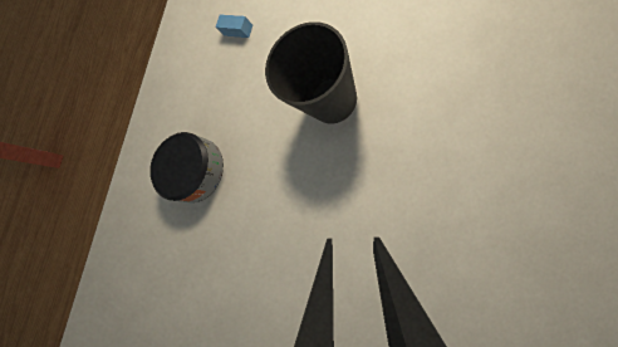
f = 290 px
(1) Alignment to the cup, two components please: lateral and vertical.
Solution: Depth aside, aligning with the cup needs a move of 3.0 cm to the left and 7.2 cm up.
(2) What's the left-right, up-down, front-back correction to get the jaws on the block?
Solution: Along the gripper's own axes, the block is offset from the fingertips by 13.5 cm to the left, 12.2 cm up and 31.0 cm forward.
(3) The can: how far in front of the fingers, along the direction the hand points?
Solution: The gripper's remaining advance to be level with the can is 19.9 cm.
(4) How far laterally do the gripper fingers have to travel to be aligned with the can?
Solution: The side offset from the fingertips to the can works out to 18.3 cm to the left.
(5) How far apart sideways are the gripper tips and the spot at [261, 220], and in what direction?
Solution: The left/right displacement of the spot at [261, 220] relative to the tool tip is 9.6 cm to the left.
